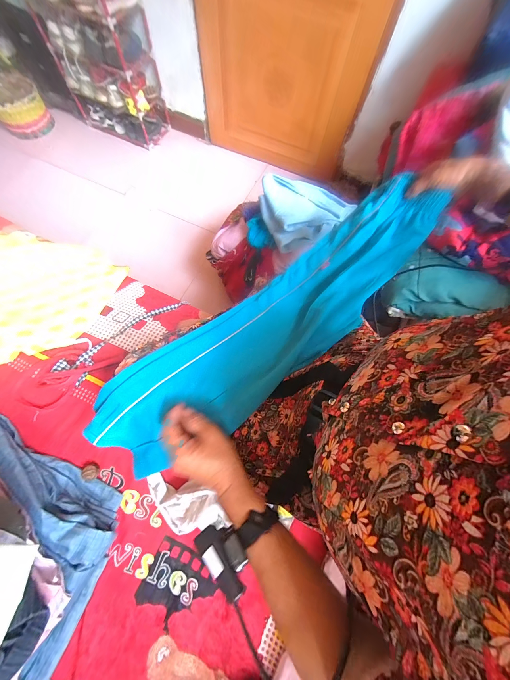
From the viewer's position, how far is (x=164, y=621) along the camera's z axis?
0.432 metres

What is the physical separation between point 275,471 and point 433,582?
0.260 m

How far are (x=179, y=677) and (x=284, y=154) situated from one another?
1.803 m

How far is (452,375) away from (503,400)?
0.173ft

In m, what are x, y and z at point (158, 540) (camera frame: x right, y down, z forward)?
(-0.185, 0.382, 0.462)

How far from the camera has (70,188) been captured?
138.4cm

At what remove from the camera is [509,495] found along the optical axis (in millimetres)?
119

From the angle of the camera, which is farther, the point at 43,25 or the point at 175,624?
the point at 43,25

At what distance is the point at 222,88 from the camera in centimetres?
133.2

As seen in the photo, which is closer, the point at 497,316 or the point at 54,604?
the point at 497,316

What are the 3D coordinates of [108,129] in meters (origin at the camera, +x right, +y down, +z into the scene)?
(-0.882, -1.269, 1.459)

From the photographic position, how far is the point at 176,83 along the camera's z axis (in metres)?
1.306

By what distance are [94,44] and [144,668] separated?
2.083 meters

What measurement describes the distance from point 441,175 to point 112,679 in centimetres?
102.8

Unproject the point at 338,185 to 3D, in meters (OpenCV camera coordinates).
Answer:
(0.434, -0.802, 1.262)

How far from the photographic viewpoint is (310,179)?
4.483 ft

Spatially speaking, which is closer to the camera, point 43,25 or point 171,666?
point 171,666

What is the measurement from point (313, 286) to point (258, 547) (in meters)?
0.441

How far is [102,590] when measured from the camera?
1.428ft

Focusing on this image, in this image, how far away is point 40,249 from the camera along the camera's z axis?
611 millimetres

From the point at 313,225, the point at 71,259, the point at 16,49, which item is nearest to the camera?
the point at 71,259

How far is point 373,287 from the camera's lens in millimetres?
502

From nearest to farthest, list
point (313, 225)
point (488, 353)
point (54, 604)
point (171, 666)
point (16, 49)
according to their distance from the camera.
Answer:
point (488, 353) < point (54, 604) < point (171, 666) < point (313, 225) < point (16, 49)
